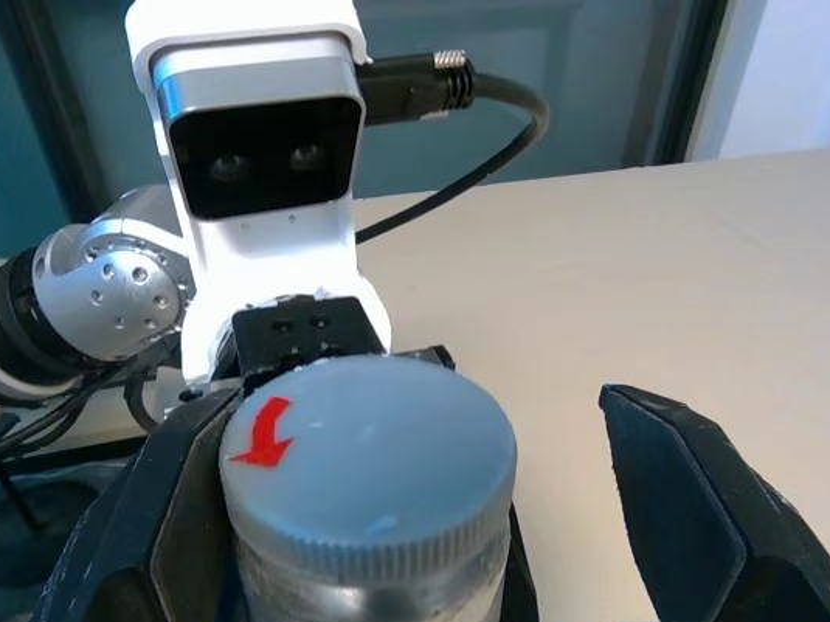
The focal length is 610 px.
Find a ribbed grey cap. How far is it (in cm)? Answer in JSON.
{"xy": [390, 442], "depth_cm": 10.6}
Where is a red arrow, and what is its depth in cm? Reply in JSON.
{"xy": [266, 453], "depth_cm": 10.1}
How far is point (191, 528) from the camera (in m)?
0.09
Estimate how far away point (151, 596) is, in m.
0.08
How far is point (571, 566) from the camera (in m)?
0.33
